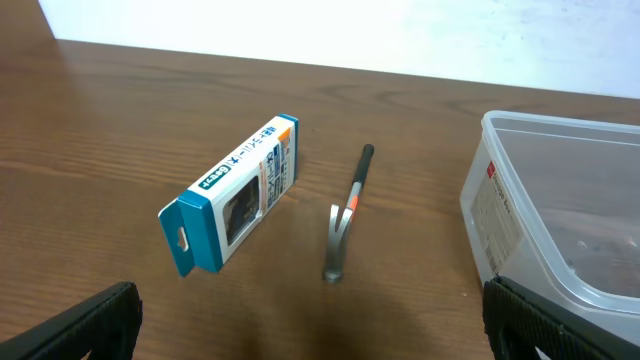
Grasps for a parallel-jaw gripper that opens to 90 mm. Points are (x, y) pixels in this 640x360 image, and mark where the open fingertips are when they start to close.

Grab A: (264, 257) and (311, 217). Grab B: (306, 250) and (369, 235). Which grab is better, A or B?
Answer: B

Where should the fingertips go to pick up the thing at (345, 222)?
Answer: [[313, 240], [360, 245]]

